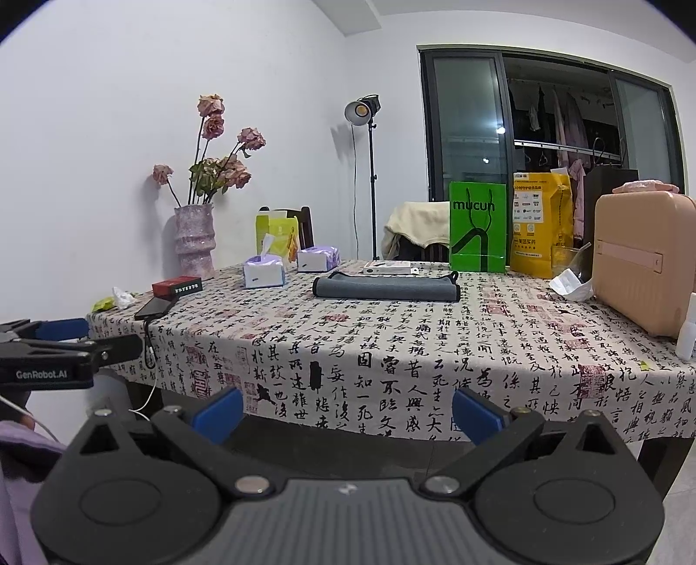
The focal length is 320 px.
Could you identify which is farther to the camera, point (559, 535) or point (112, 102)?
point (112, 102)

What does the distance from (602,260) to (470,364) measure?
0.453 metres

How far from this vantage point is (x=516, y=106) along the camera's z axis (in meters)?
2.677

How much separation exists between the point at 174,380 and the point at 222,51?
1.266 meters

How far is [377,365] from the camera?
0.384 metres

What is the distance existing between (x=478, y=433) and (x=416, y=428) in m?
0.302

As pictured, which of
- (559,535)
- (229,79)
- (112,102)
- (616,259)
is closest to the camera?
(559,535)

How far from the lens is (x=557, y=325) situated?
17.14 inches

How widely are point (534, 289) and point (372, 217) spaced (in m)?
1.662

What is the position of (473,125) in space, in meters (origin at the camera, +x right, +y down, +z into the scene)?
(0.940, -1.439, 2.055)

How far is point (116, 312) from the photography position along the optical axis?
2.035 feet

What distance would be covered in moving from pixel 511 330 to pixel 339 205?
1869 millimetres

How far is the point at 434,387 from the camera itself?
0.367 m

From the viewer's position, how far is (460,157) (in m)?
2.179

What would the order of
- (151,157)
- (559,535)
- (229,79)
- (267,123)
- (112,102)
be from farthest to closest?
(267,123) → (229,79) → (151,157) → (112,102) → (559,535)

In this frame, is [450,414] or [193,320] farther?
[193,320]

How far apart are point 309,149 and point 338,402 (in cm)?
170.8

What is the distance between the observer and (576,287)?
1.876 ft

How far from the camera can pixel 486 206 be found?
33.40 inches

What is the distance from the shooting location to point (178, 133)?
0.842m

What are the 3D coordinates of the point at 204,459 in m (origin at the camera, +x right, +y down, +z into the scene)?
(-0.032, 0.032, 0.061)

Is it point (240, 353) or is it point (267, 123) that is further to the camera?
point (267, 123)

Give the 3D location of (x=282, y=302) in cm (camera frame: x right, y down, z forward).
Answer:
(-13.6, -2.0, 63.3)
